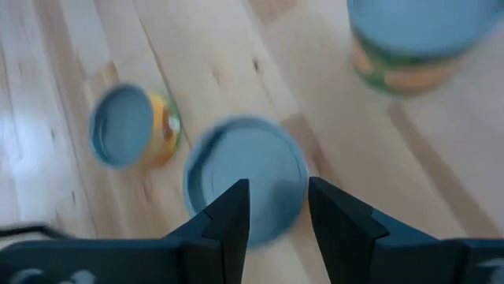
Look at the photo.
up/down move to align with the yellow-sided can at column 132, row 126 (tool frame)	up 0.2 cm
the yellow-sided can at column 132, row 126 lateral side relative to the gripper	left
forward gap from the fingertips along the gripper's pointing direction to the yellow-sided can at column 132, row 126	9.1 cm
